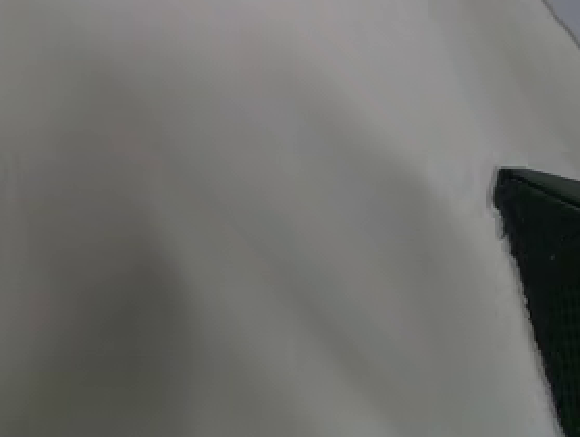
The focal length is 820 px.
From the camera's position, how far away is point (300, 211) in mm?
136

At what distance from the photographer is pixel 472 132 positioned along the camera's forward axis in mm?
155

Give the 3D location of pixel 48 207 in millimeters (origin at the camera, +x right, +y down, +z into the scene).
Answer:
(-36, -2, 121)

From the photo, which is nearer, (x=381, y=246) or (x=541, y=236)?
(x=541, y=236)

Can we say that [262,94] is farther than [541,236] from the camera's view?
Yes

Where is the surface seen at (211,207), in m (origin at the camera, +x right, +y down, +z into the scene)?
(-0.013, -0.002, 0.131)

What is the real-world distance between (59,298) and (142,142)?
0.030 metres

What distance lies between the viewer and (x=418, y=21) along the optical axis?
16.0cm

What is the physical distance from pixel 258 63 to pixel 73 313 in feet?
0.183

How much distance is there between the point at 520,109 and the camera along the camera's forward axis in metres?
0.161

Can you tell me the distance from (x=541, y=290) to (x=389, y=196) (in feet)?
0.156

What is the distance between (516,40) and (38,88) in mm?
95

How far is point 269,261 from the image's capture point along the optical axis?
5.18 inches

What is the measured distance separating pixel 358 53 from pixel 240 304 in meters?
0.054

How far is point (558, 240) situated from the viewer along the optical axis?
3.66 inches

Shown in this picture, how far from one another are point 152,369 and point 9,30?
0.060 meters

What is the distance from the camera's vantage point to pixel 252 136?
5.45 inches

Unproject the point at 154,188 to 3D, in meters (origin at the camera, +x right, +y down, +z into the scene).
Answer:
(-0.021, -0.005, 0.129)

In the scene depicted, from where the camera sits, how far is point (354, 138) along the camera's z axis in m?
0.145

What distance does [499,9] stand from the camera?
0.168 meters
